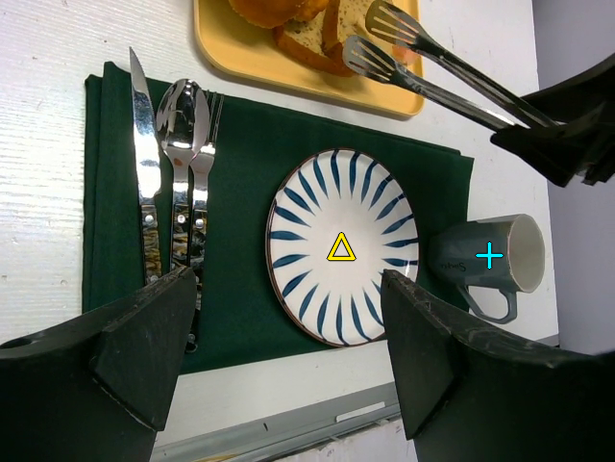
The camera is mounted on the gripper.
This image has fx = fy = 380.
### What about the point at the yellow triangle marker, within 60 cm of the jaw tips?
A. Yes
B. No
A. Yes

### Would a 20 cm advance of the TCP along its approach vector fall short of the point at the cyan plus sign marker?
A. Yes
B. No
B. No

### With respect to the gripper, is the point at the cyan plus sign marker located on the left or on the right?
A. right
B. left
A. right

